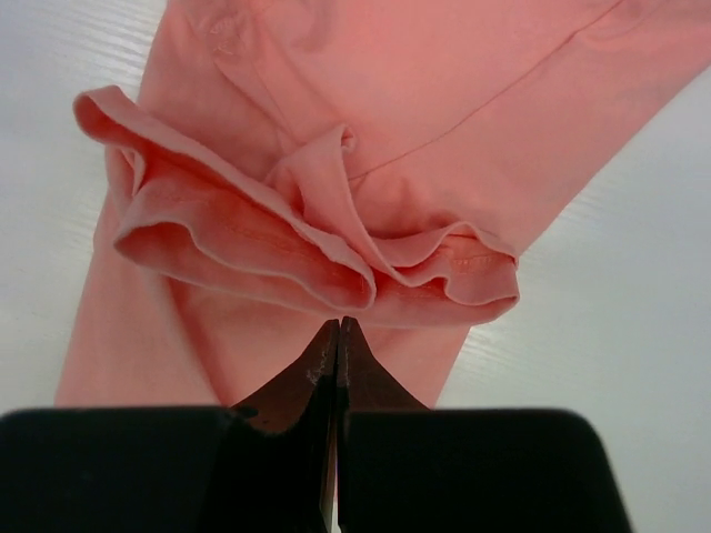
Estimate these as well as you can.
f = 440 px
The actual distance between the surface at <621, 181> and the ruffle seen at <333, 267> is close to 15 cm.
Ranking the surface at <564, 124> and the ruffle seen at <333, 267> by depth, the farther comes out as the surface at <564, 124>.
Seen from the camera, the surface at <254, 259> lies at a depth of 15 cm.
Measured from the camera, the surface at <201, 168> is 16 cm away.
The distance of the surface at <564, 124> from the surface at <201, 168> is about 16 cm.
